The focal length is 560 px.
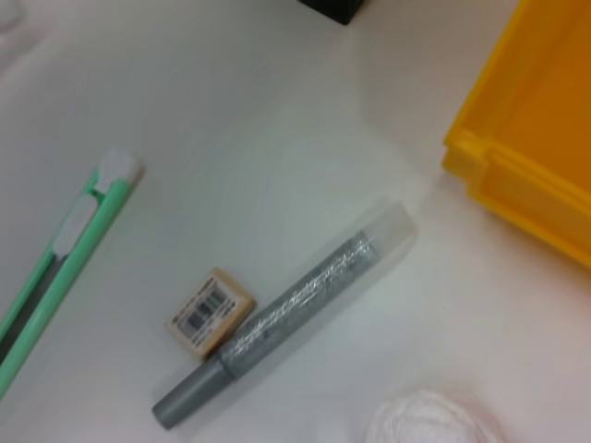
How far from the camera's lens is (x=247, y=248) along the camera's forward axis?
9.72 inches

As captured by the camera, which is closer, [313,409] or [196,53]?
[313,409]

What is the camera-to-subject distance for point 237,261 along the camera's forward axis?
245 millimetres

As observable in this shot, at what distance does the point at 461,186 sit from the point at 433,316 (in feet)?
0.20

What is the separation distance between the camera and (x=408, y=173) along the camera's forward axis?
0.831ft

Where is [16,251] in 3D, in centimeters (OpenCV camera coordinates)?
(-12.7, 1.3, 25.2)

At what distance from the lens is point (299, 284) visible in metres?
0.23

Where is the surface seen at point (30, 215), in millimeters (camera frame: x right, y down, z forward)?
(-124, -3, 257)

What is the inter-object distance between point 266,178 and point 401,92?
76 mm

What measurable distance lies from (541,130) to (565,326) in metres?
0.09

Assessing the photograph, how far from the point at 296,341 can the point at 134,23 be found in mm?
179

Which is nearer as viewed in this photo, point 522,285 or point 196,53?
point 522,285

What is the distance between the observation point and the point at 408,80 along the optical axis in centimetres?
26.8

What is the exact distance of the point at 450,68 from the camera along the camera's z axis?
26.8cm

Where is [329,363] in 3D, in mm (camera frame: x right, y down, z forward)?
(11, 58, 231)

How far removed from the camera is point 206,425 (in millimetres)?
226

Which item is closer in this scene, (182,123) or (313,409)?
(313,409)

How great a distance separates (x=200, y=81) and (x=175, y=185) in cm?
5.5

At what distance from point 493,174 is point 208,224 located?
0.403 ft

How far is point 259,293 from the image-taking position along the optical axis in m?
0.24

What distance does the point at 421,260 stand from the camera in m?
0.24
